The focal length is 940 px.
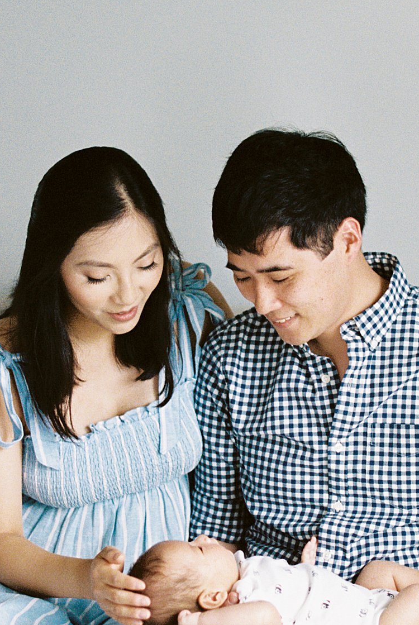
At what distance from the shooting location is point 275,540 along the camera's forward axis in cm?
162

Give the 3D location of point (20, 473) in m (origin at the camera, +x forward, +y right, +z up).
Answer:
(1.58, -0.32, -0.27)

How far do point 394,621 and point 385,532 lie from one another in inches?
8.3

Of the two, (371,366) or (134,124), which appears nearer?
(371,366)

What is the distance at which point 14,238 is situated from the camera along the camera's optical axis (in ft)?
8.13

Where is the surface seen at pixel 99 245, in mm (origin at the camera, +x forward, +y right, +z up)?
(1493, -173, 105)

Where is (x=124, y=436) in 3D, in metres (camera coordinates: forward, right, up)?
(1.59, -0.14, -0.21)

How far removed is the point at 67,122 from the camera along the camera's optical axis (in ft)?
7.79

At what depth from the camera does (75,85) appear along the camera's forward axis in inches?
92.9

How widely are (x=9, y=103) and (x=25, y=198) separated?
240mm

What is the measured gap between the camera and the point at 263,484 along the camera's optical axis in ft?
5.26

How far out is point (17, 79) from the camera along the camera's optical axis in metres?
2.41

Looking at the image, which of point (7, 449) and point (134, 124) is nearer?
point (7, 449)

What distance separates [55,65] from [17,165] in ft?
0.88

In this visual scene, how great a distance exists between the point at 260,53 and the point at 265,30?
5 cm

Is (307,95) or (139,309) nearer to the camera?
(139,309)

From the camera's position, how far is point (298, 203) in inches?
56.1

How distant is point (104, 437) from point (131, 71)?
3.52ft

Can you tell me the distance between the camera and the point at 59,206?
1507mm

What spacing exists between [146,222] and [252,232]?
0.72 feet

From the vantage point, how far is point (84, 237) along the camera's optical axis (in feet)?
4.91
